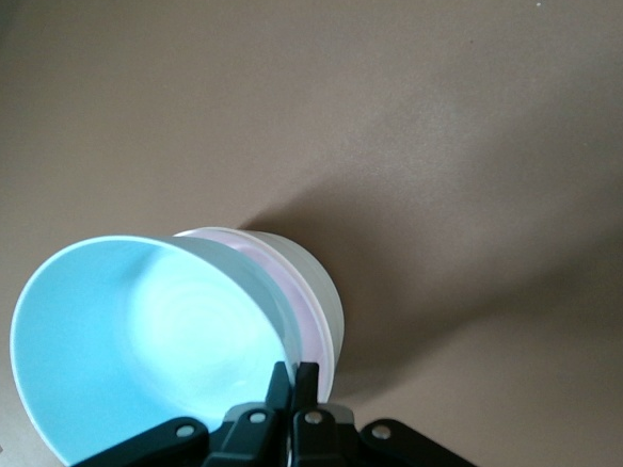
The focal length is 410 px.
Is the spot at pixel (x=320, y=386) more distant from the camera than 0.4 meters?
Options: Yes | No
No
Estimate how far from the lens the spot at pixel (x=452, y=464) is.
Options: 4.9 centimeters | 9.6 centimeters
9.6 centimeters
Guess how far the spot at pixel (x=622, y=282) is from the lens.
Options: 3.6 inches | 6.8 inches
6.8 inches
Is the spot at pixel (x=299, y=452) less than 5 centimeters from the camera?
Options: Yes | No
No
